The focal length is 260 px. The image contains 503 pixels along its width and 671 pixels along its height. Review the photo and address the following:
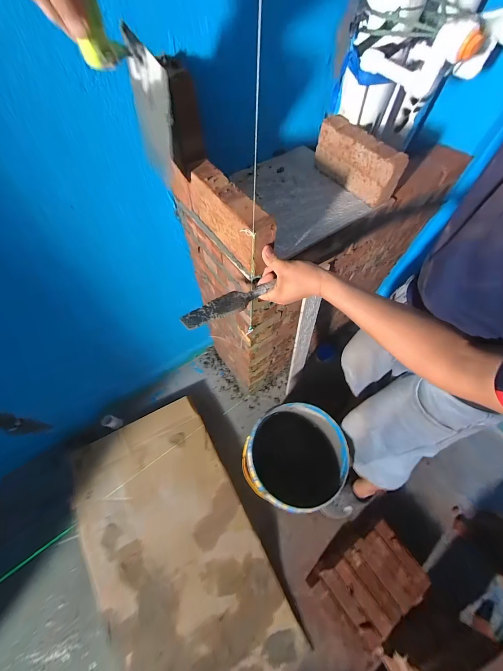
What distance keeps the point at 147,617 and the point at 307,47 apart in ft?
5.323

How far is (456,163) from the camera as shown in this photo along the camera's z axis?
780 millimetres

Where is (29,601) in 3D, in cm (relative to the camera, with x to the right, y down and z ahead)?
(-79.9, 95.6, 94.8)

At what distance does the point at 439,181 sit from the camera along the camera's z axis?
28.61 inches

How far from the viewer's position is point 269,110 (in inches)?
25.29

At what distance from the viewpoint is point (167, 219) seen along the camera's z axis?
82.9cm

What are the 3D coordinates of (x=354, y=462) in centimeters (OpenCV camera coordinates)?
(32.4, 40.2, 83.2)

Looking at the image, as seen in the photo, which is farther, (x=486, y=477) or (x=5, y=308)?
(x=486, y=477)

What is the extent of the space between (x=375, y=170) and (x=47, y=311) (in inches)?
35.57

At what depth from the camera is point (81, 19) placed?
0.251 m

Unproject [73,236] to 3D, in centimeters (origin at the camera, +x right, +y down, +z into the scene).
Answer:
(-49.2, -27.5, 72.9)

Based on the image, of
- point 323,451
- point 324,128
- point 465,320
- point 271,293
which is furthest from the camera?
point 323,451

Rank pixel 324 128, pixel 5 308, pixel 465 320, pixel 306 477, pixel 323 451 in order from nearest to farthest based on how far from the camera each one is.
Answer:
1. pixel 465 320
2. pixel 324 128
3. pixel 5 308
4. pixel 306 477
5. pixel 323 451

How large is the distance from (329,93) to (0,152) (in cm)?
78.5

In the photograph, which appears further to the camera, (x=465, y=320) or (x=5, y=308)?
(x=5, y=308)

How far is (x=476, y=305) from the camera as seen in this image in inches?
12.21

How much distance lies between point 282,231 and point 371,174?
234mm

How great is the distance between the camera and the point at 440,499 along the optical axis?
1072 millimetres

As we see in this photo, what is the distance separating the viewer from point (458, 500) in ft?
3.476

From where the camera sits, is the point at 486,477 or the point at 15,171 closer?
the point at 15,171

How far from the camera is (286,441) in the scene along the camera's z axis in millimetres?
1111

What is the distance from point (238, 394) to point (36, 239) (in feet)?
3.036

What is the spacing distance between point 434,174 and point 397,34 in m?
0.329
